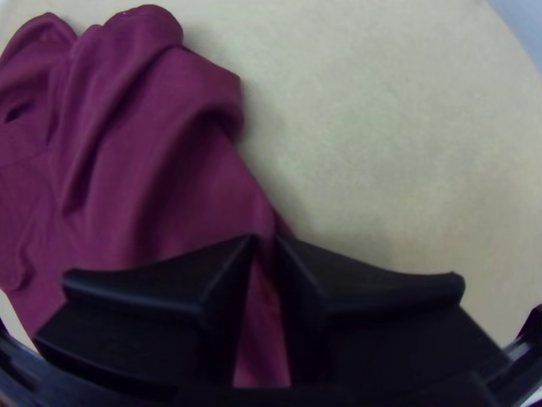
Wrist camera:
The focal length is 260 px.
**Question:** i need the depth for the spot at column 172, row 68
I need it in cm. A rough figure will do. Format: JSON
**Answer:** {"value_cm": 10}

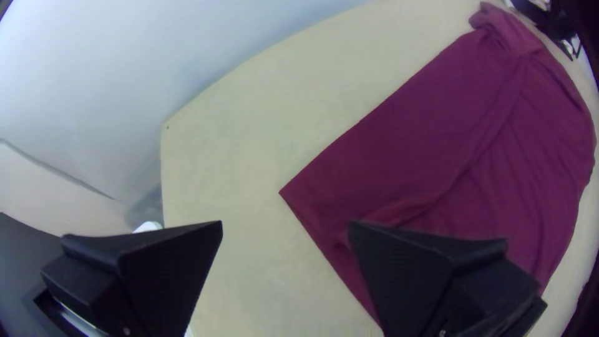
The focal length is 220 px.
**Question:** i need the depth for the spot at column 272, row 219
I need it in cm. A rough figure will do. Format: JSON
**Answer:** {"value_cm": 25}

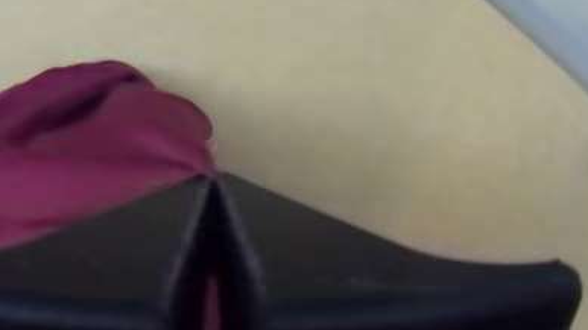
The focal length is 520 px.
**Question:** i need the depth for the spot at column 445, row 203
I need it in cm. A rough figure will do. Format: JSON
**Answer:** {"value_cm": 30}

